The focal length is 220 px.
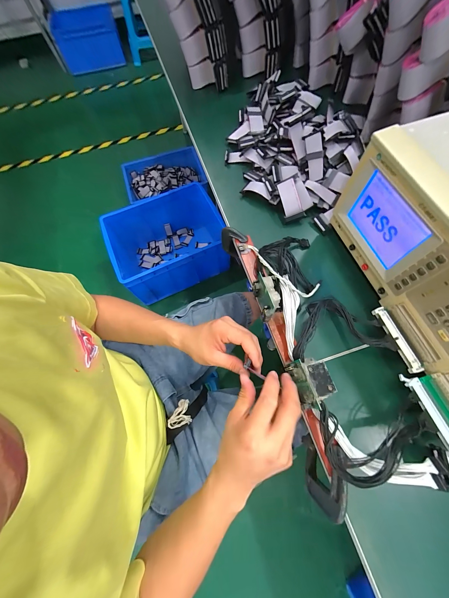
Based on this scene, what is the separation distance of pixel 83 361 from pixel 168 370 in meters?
0.236

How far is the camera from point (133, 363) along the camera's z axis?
43.7cm

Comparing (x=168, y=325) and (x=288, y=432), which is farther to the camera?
(x=168, y=325)

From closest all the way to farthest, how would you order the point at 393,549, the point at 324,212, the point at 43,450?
the point at 43,450, the point at 393,549, the point at 324,212

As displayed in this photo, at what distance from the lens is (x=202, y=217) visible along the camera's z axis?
133.7 cm

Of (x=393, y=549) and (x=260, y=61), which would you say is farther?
(x=260, y=61)

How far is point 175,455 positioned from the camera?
16.36 inches

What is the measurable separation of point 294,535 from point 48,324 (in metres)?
1.138

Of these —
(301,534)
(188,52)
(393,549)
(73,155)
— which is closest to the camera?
(393,549)

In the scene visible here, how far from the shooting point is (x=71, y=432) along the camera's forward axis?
223 millimetres

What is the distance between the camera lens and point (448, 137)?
11.17 inches

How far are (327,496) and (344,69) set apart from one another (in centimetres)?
91.5

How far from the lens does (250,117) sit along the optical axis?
569mm

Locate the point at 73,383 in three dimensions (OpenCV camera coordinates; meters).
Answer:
(-0.168, 0.094, 0.248)

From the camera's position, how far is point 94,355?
308mm

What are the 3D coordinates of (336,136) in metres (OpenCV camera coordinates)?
(0.234, -0.338, 0.466)

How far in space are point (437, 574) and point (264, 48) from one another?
111.7 cm

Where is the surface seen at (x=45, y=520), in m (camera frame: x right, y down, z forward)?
(-0.143, 0.177, 0.178)

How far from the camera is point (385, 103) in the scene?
1.568ft

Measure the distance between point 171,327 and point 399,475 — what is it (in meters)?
0.365

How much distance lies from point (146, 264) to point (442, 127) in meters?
1.285

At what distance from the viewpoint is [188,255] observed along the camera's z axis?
104.1 centimetres

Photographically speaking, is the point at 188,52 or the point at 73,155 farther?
the point at 73,155
